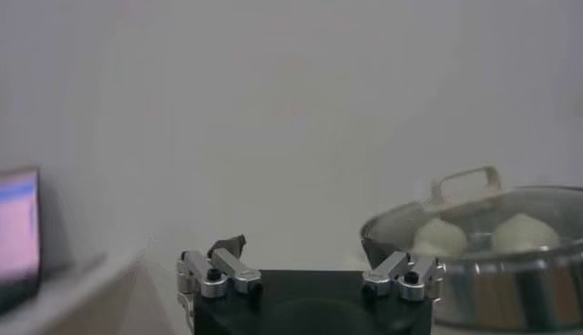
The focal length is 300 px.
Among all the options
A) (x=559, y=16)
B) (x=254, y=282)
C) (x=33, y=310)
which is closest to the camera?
(x=254, y=282)

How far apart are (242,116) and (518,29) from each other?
2.209ft

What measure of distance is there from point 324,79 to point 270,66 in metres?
0.130

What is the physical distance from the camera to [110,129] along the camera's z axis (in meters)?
0.704

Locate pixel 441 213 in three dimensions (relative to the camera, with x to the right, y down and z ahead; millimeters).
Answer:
(251, 75, 503)

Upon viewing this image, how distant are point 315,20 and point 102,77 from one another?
518 mm

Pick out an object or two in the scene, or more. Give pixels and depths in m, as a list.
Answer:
- steamer (510,283): 0.263 m

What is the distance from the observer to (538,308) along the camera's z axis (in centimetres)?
25.6

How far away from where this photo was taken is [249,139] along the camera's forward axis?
2.294ft

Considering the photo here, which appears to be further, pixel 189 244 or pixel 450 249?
pixel 189 244

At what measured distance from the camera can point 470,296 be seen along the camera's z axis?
28.1cm

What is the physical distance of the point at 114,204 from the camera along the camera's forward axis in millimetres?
712

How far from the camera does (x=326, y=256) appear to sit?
0.708m

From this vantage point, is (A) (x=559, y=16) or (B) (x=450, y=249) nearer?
(B) (x=450, y=249)

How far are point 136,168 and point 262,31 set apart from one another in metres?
0.439

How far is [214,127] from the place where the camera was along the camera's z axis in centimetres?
69.9

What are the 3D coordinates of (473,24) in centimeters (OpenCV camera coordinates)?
(42.1, -33.8, 69.2)

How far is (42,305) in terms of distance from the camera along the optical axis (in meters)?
0.447
